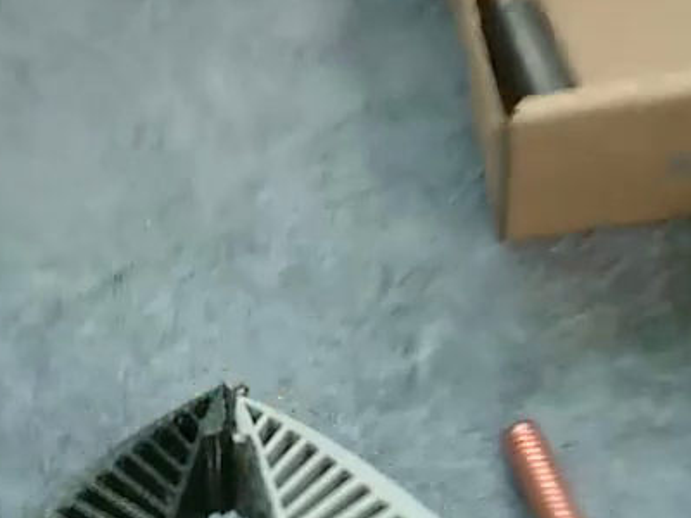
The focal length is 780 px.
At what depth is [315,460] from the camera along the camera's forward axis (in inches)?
4.31

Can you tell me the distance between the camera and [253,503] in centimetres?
11.3

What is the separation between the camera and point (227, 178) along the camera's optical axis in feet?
0.739

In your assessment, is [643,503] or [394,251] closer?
[643,503]

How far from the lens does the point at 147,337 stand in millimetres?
206

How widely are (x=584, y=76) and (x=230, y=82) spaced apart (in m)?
0.102

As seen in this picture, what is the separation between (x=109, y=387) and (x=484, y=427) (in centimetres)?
9.7

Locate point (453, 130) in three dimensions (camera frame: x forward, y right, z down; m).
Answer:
(0.218, 0.029, -0.035)

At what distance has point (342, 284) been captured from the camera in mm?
203

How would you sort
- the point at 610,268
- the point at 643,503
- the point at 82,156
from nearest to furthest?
the point at 643,503, the point at 610,268, the point at 82,156

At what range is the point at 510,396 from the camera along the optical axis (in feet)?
0.596

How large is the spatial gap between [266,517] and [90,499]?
2.4cm

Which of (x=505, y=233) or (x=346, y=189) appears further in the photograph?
(x=346, y=189)

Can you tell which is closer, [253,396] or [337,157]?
[253,396]

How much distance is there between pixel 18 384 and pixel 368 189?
11.0cm

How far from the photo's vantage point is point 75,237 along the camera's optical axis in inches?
8.91

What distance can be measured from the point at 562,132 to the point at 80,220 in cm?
14.1

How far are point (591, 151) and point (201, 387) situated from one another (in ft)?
0.352

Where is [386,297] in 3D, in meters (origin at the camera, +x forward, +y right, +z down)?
(0.199, 0.010, 0.010)

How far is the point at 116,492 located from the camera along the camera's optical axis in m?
0.103

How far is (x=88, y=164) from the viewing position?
0.780 ft

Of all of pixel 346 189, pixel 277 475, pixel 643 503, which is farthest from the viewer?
pixel 346 189

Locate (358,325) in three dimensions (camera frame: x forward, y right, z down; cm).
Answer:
(19.6, 0.3, 1.7)
